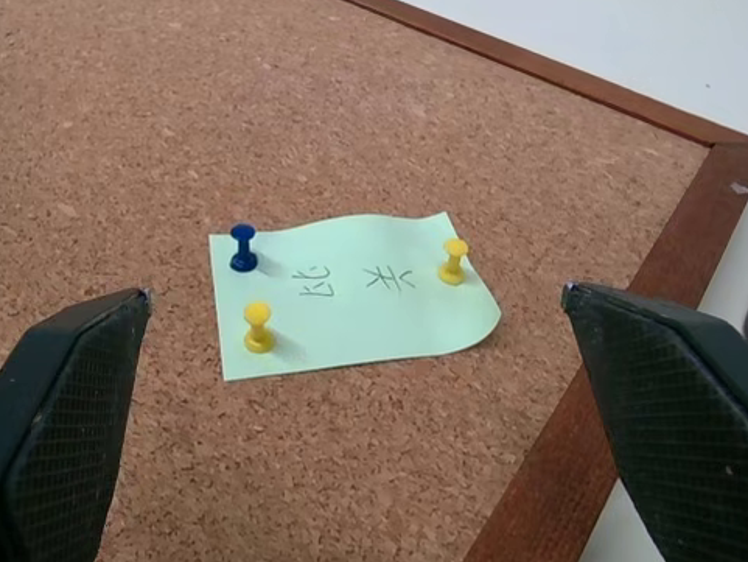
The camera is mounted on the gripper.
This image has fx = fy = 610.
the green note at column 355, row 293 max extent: 7.5 centimeters
